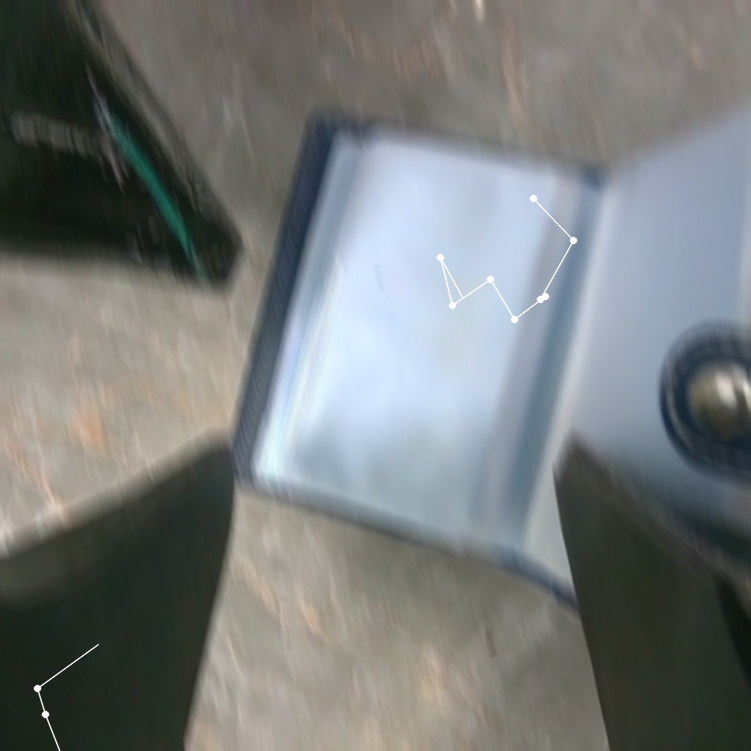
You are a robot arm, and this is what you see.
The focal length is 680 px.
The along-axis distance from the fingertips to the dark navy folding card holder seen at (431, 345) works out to 1.2 inches.
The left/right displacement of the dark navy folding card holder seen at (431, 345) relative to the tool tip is 0.3 inches to the right.
